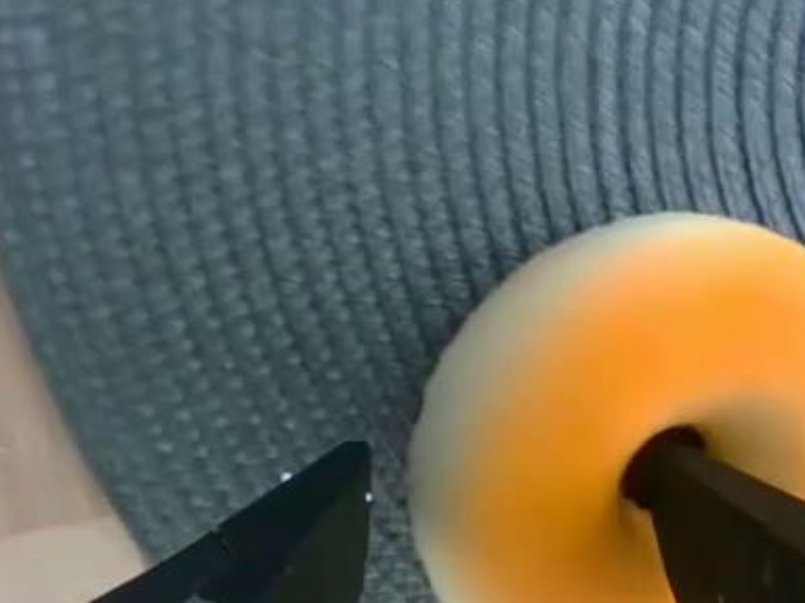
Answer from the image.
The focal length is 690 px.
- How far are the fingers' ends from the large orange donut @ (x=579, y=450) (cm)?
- It measures 1.5 centimeters.
